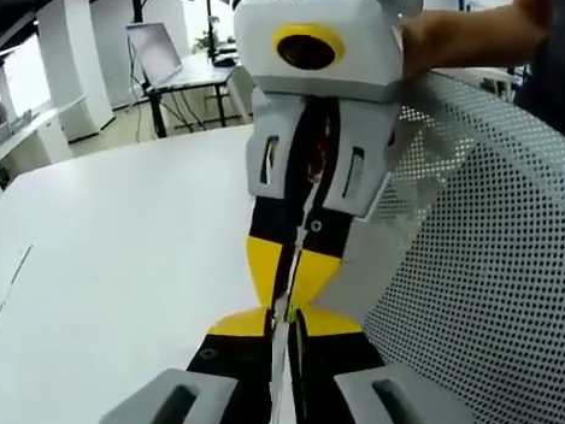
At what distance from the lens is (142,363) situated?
23.1 cm

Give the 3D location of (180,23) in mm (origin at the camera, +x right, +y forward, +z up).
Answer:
(-1666, 3033, 2999)

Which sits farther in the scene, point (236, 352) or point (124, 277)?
point (124, 277)

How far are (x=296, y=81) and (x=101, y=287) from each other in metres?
0.397

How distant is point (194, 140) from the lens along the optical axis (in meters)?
0.673

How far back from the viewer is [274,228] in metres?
0.135

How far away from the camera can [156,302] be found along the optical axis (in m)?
0.298

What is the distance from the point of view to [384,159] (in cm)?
11.5

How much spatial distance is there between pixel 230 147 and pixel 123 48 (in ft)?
15.344

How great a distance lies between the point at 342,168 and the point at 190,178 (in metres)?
0.458

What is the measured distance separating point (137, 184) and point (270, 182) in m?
0.508

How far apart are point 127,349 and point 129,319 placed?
45mm

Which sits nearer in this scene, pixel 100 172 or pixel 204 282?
pixel 204 282

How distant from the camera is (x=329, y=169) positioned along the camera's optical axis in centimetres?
12.9

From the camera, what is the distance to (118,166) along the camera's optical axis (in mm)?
604

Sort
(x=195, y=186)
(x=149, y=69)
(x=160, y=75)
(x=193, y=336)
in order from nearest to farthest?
(x=193, y=336), (x=195, y=186), (x=149, y=69), (x=160, y=75)

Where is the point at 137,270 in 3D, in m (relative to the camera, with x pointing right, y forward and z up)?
(-0.220, 0.339, -0.094)

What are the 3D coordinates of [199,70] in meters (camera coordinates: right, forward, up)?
(-0.326, 0.845, 0.546)

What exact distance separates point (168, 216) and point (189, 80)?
1.700 feet

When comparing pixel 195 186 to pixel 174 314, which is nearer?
pixel 174 314

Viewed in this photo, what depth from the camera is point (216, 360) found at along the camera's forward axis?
0.220 feet

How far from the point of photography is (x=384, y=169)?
11.5cm

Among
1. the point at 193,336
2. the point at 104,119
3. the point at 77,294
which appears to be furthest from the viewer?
the point at 104,119
